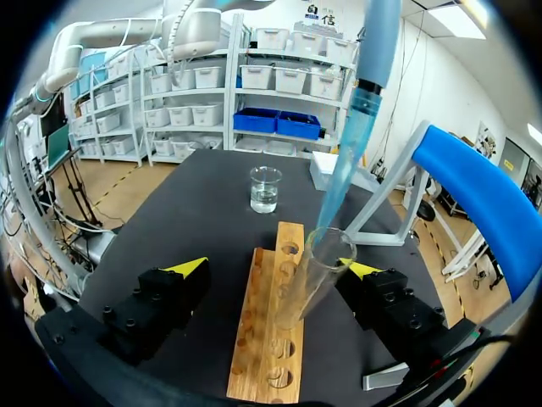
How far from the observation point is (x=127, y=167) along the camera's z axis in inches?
77.11

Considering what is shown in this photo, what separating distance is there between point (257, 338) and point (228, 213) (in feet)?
0.860

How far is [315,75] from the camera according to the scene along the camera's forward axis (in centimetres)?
127.4

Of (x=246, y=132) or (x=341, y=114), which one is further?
(x=341, y=114)

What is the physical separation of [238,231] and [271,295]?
7.61 inches

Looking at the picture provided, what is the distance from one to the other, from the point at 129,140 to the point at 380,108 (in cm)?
370.3

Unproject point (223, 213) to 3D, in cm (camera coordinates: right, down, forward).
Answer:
(-11.1, 3.3, 37.5)

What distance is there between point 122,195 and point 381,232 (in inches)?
89.39

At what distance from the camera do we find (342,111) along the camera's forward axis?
184.3 cm

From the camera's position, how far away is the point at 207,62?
1636mm

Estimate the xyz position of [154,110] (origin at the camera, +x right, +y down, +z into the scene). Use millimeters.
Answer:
(-1390, -1010, 1544)

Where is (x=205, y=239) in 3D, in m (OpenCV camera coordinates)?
(-0.129, 0.077, 0.310)

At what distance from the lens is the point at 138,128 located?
6.002 ft

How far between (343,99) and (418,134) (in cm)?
193.5

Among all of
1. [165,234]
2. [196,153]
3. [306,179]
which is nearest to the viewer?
[165,234]

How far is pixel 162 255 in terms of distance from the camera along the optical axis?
26.2 centimetres

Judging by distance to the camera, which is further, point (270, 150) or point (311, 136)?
point (270, 150)

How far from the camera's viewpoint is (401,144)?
2.085 meters

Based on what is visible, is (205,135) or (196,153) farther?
(205,135)

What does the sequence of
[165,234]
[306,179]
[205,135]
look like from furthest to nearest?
1. [205,135]
2. [306,179]
3. [165,234]

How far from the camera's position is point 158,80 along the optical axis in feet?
4.585

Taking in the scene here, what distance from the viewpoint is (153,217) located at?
1.089 ft

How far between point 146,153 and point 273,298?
9.192ft
